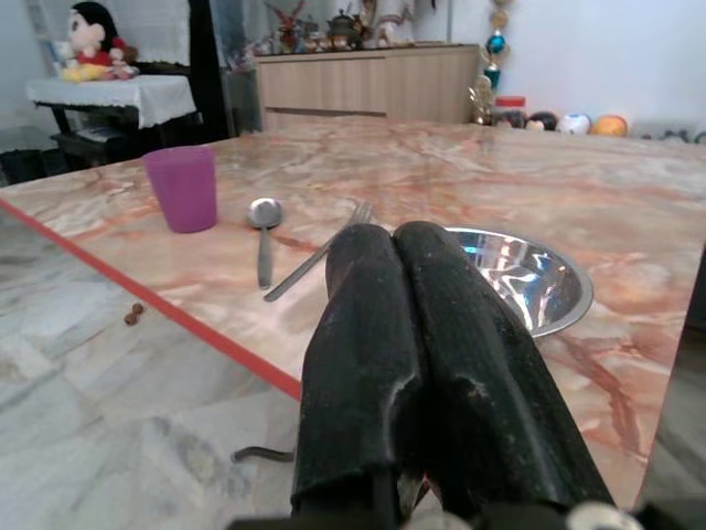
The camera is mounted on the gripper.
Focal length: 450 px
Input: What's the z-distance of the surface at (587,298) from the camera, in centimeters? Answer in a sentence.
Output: The surface at (587,298) is at a depth of 25.1 cm.
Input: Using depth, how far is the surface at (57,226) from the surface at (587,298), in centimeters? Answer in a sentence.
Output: distance from the surface at (57,226) to the surface at (587,298) is roughly 55.9 cm
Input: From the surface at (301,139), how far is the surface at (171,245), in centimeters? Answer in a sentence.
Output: The real-world distance between the surface at (301,139) and the surface at (171,245) is approximately 55.6 cm.
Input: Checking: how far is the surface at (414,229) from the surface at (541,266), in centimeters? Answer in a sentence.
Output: The distance separating the surface at (414,229) and the surface at (541,266) is roughly 25.4 cm.
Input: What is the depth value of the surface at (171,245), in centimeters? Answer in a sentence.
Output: Along the camera's viewing axis, the surface at (171,245) is 45.6 cm out.
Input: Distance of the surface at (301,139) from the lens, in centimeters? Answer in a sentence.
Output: Along the camera's viewing axis, the surface at (301,139) is 94.9 cm out.
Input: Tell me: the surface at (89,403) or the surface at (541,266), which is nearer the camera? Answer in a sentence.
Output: Of the surface at (89,403) and the surface at (541,266), nearest the camera position is the surface at (541,266).
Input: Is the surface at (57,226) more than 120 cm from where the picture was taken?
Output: No
